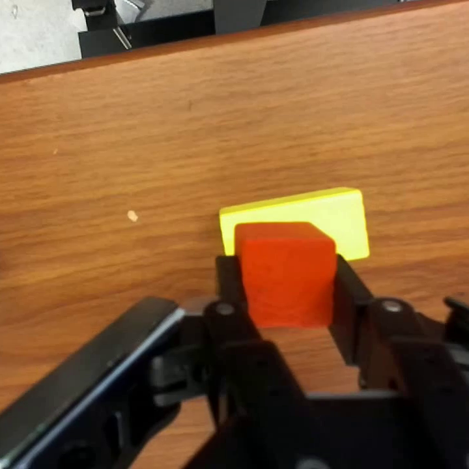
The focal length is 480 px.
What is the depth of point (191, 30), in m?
0.887
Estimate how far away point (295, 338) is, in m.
0.238
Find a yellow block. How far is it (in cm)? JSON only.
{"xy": [331, 207], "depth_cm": 19.9}
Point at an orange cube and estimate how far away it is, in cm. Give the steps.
Position in the image: (284, 251)
Edge pixels: (241, 274), (334, 274)
Apparent span = 334 - 241 = 93 px
True span ≈ 3.0 cm
Distance from the camera = focal length × true span / apparent span = 480 × 3.0 / 93 = 15.5 cm
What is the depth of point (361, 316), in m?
0.135
